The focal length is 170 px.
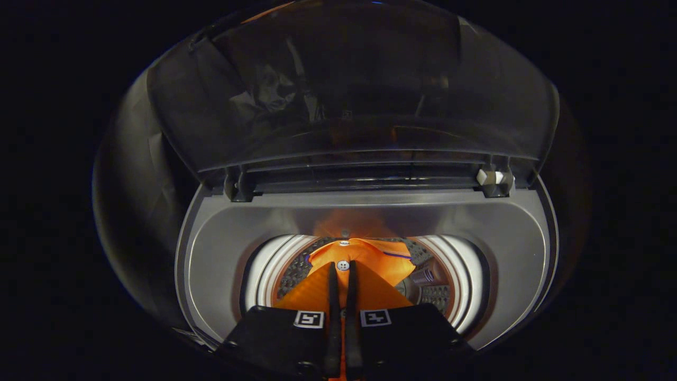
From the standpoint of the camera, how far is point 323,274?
0.121 metres

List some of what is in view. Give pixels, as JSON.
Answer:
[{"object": "washer", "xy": [222, 248]}]

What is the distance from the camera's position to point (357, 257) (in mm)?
147
